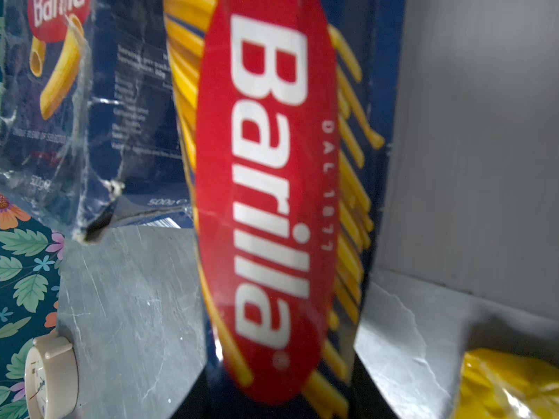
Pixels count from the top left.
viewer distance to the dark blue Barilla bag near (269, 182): 47 mm
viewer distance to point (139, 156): 90 mm
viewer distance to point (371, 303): 158 mm
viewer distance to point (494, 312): 125 mm
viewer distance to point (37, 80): 137 mm
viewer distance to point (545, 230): 114 mm
